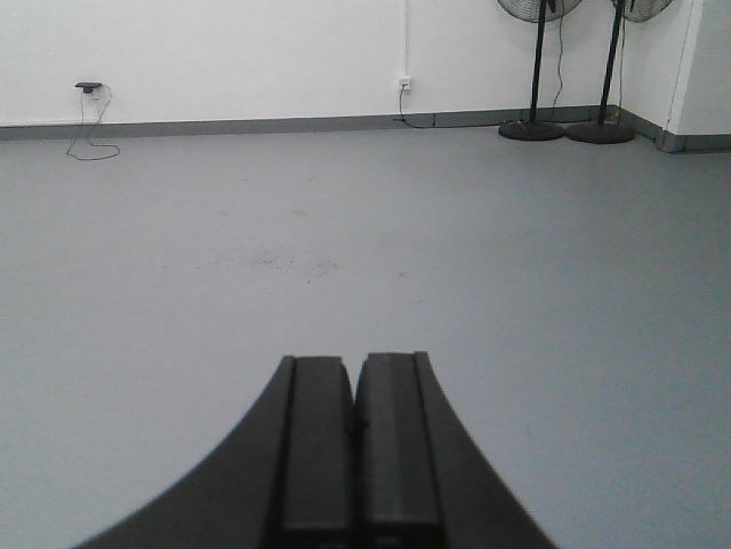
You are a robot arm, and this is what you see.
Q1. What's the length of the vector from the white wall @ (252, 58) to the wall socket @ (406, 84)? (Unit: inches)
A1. 38.8 in

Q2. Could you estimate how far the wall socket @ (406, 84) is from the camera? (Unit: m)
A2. 3.620 m

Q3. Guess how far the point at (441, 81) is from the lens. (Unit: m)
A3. 3.661 m

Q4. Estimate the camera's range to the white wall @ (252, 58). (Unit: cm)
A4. 359.1 cm

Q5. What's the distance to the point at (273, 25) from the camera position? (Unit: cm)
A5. 350.2 cm

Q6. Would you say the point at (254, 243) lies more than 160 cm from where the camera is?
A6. yep

